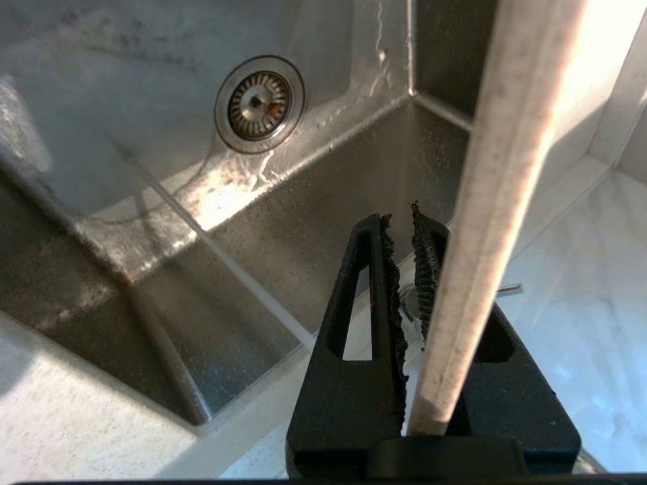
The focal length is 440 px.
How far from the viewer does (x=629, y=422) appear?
44.4 cm

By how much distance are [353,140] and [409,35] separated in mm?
159

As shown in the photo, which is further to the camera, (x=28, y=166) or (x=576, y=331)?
(x=576, y=331)

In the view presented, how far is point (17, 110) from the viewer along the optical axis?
37.0 cm

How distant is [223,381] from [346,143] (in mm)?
350

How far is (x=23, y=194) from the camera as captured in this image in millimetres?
403

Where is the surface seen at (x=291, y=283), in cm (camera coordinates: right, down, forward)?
(-3.7, 4.6, 50.2)

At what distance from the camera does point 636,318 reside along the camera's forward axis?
50.6 centimetres

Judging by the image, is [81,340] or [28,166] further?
[28,166]

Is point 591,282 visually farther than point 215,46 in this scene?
Yes

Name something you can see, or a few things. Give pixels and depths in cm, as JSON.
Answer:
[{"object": "round drain", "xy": [259, 102], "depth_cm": 50.6}, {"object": "sink basin", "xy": [131, 168], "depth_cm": 45.8}]

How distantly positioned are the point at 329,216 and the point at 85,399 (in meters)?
0.335

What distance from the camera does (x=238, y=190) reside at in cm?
55.4

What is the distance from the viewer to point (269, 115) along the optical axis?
52.5cm

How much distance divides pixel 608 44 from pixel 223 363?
0.569 metres

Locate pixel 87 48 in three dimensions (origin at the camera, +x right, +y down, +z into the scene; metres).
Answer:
(-0.196, -0.162, 0.375)

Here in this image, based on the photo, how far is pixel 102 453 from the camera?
0.322 metres

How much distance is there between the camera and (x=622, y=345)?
1.611 ft
